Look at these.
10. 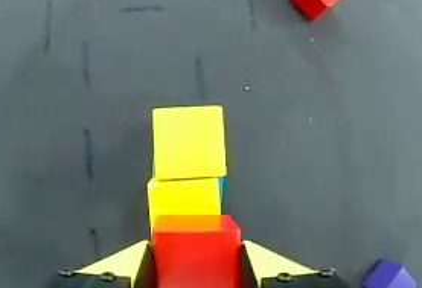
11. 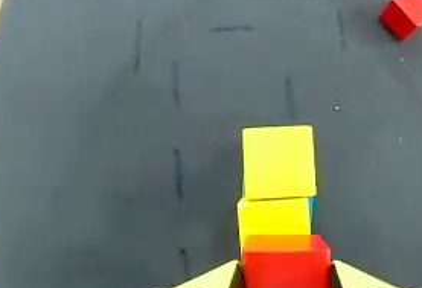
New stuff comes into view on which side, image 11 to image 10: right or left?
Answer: right
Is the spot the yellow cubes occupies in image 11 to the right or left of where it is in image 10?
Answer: right
